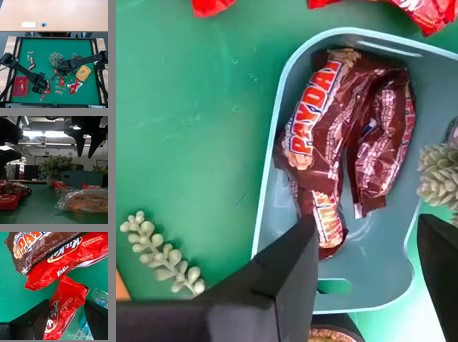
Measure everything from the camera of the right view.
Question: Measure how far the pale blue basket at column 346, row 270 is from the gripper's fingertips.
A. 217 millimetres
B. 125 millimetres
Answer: B

